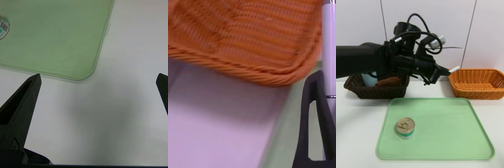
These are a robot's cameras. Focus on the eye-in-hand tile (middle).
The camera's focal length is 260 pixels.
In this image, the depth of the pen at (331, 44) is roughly 9 cm.
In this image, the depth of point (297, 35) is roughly 38 cm.
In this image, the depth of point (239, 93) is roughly 36 cm.
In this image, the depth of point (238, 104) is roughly 36 cm.
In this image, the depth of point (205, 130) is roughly 35 cm.
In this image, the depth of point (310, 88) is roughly 9 cm.
